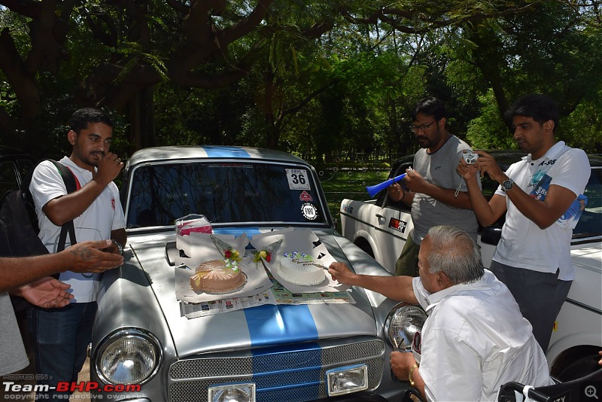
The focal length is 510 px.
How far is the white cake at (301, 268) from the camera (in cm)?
321.9
